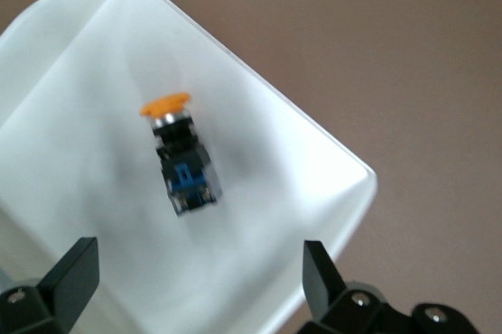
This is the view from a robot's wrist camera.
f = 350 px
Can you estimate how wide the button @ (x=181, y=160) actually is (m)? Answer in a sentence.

A grasp on the button @ (x=181, y=160) requires a jaw opening of about 0.032 m.

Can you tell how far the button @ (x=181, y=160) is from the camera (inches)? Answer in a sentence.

The distance from the camera to the button @ (x=181, y=160) is 9.3 in.

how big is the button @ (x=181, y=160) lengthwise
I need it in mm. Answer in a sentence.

Lengthwise, the button @ (x=181, y=160) comes in at around 80 mm.

